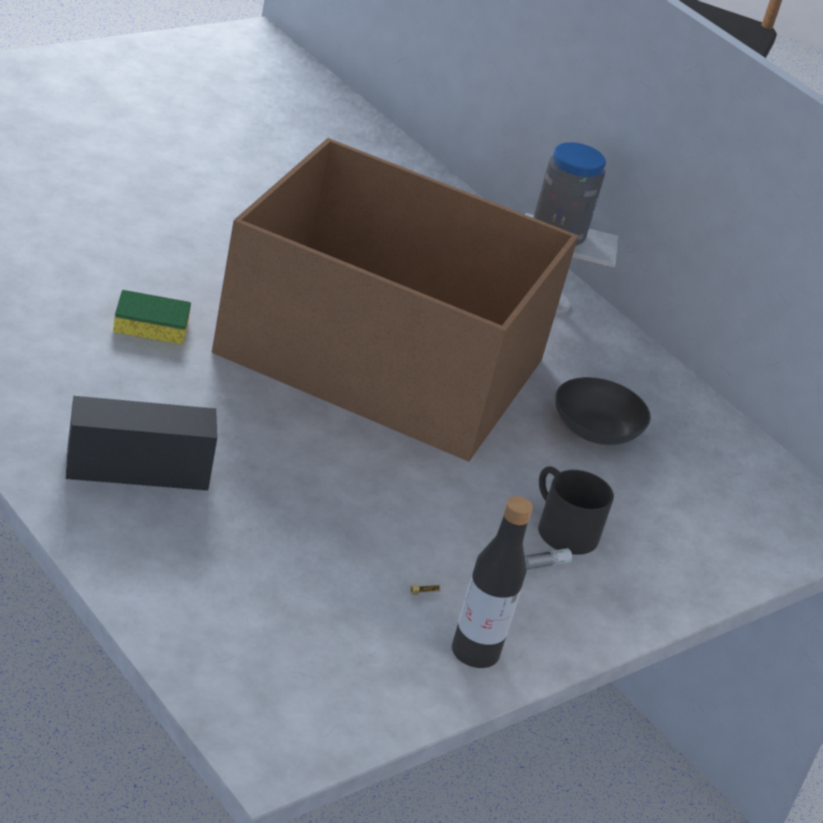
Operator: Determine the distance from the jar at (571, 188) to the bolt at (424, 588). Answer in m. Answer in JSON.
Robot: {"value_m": 0.74}
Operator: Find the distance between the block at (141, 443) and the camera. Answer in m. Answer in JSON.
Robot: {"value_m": 2.33}
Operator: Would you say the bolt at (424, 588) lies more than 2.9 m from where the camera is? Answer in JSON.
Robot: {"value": false}
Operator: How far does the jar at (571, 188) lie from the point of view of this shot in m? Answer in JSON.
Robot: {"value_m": 2.75}
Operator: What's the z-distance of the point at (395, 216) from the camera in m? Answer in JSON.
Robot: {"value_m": 2.75}
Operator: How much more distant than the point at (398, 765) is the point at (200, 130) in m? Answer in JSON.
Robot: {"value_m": 1.04}
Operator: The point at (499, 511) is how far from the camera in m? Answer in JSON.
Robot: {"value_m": 2.48}
